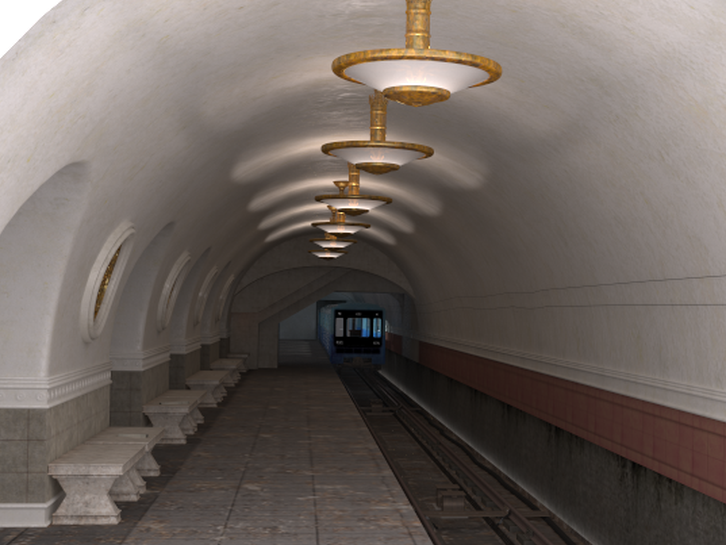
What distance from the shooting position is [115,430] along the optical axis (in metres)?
12.9

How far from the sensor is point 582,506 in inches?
594

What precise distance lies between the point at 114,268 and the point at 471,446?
1373 cm

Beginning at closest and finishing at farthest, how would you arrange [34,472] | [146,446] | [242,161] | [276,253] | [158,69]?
[158,69] → [34,472] → [146,446] → [242,161] → [276,253]

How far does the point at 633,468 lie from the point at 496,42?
5613 mm

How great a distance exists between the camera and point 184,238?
16724 mm

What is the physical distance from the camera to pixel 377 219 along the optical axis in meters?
26.8

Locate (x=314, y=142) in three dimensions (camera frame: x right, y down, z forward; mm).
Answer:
(-608, -1642, 15385)

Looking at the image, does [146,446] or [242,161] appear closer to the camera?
[146,446]

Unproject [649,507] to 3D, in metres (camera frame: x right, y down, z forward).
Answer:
(2.96, 2.43, 12.14)

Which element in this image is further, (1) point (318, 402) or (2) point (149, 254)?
(1) point (318, 402)

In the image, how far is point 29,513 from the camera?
1006 cm

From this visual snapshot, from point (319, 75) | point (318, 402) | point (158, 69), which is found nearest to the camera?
point (158, 69)

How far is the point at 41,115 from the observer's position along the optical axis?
7.06 meters

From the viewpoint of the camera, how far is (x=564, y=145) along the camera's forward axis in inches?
442

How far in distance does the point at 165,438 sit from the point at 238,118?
19.5ft

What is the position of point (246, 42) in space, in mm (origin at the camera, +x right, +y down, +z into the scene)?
(-835, -1664, 8869)

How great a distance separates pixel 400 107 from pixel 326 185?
843 centimetres

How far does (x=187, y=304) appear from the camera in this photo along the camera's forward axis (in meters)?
22.1

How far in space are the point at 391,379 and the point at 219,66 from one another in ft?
127

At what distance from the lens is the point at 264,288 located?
1402 inches

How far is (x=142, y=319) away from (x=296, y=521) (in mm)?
6369

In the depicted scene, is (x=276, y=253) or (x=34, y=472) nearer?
(x=34, y=472)
